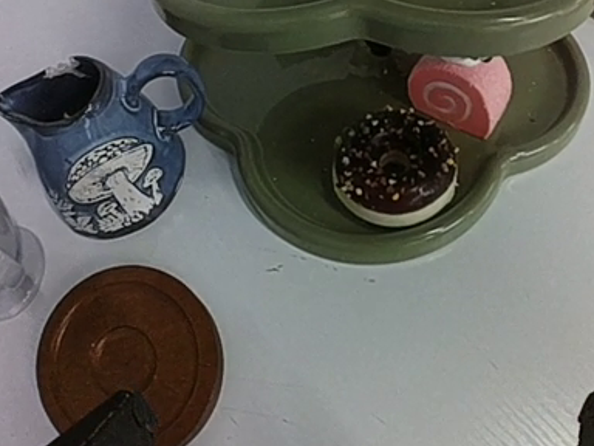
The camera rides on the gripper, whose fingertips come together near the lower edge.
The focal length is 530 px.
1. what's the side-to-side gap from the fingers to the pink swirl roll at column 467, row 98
Just about 57 mm right.
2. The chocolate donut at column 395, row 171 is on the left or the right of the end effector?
I'm going with right.
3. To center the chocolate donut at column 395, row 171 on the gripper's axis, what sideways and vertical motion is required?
It's 14 mm right and 38 mm down in the gripper's frame.
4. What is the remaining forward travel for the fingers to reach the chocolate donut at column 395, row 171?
184 mm forward.
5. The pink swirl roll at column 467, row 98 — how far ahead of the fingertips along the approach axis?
Approx. 225 mm.
